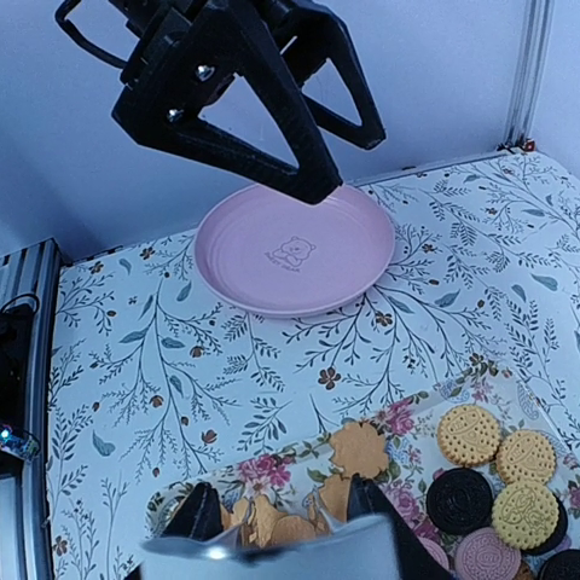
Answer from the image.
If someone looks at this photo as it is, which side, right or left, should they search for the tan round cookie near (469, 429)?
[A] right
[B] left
[A] right
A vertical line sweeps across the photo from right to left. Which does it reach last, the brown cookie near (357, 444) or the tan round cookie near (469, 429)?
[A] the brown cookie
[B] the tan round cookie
[A] the brown cookie
